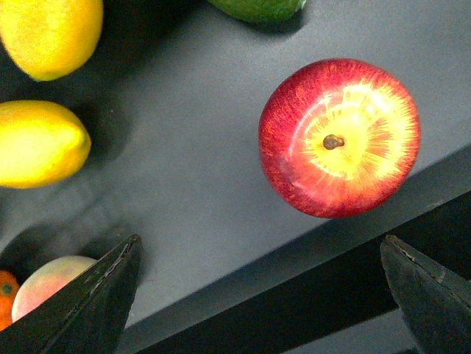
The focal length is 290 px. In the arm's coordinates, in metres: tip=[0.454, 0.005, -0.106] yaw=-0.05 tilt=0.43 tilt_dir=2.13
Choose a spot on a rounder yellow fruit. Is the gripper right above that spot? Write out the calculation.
Rounder yellow fruit: at (48, 33)
Spot straight below the gripper: (289, 182)
Error right in the picture ≈ -0.141 m
Error up in the picture ≈ 0.094 m
Picture right, in the arm's axes = (cos(yaw), sin(yaw)) = (cos(-0.05), sin(-0.05)) = (0.999, -0.050)
Picture up, in the arm's axes = (-sin(yaw), cos(yaw)) = (0.050, 0.999)
Move = error right × picture right + error up × picture up = -0.141 × (0.999, -0.050) + 0.094 × (0.050, 0.999) = (-0.136, 0.101) m
New position = tip + move = (0.454, 0.005) + (-0.136, 0.101) = (0.318, 0.106) m
Distance to move = √((-0.136)² + 0.101²) = 0.169 m
Lined up (within 0.02 m)? 0.169 ≥ 0.02, so no
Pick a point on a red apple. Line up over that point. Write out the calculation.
Red apple: at (338, 136)
Spot straight below the gripper: (289, 182)
Error right in the picture ≈ 0.026 m
Error up in the picture ≈ 0.037 m
Picture right, in the arm's axes = (cos(yaw), sin(yaw)) = (cos(-0.05), sin(-0.05)) = (0.999, -0.050)
Picture up, in the arm's axes = (-sin(yaw), cos(yaw)) = (0.050, 0.999)
Move = error right × picture right + error up × picture up = 0.026 × (0.999, -0.050) + 0.037 × (0.050, 0.999) = (0.028, 0.036) m
New position = tip + move = (0.454, 0.005) + (0.028, 0.036) = (0.482, 0.041) m
Distance to move = √(0.028² + 0.036²) = 0.046 m
Lined up before moving (within 0.02 m)? 0.046 ≥ 0.02, so no
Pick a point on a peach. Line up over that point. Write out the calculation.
Peach: at (44, 283)
Spot straight below the gripper: (289, 182)
Error right in the picture ≈ -0.184 m
Error up in the picture ≈ -0.084 m
Picture right, in the arm's axes = (cos(yaw), sin(yaw)) = (cos(-0.05), sin(-0.05)) = (0.999, -0.050)
Picture up, in the arm's axes = (-sin(yaw), cos(yaw)) = (0.050, 0.999)
Move = error right × picture right + error up × picture up = -0.184 × (0.999, -0.050) + (-0.084) × (0.050, 0.999) = (-0.188, -0.075) m
New position = tip + move = (0.454, 0.005) + (-0.188, -0.075) = (0.266, -0.070) m
Distance to move = √((-0.188)² + (-0.075)²) = 0.202 m
Lined up before moving (within 0.02 m)? 0.202 ≥ 0.02, so no
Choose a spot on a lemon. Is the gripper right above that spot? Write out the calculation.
Lemon: at (39, 144)
Spot straight below the gripper: (289, 182)
Error right in the picture ≈ -0.163 m
Error up in the picture ≈ 0.028 m
Picture right, in the arm's axes = (cos(yaw), sin(yaw)) = (cos(-0.05), sin(-0.05)) = (0.999, -0.050)
Picture up, in the arm's axes = (-sin(yaw), cos(yaw)) = (0.050, 0.999)
Move = error right × picture right + error up × picture up = -0.163 × (0.999, -0.050) + 0.028 × (0.050, 0.999) = (-0.161, 0.036) m
New position = tip + move = (0.454, 0.005) + (-0.161, 0.036) = (0.293, 0.041) m
Distance to move = √((-0.161)² + 0.036²) = 0.165 m
Lined up (within 0.02 m)? 0.165 ≥ 0.02, so no
